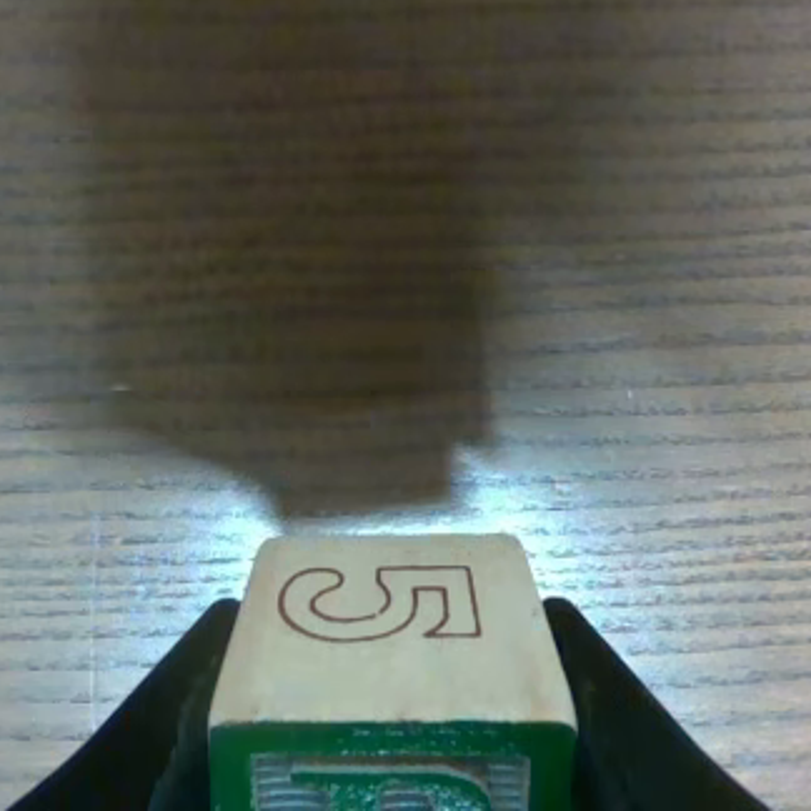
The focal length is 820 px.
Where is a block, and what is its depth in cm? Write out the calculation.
Pixel: (389, 709)
Edges: (221, 673), (561, 673)
Size in the image = 561 - 221 = 340 px
Physical size ≈ 3.1 cm
Distance from the camera = focal length · physical size / size in the image = 820 · 3.1 / 340 = 7.5 cm
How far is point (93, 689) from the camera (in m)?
0.124
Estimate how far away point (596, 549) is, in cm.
12.2
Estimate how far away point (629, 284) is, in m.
0.111
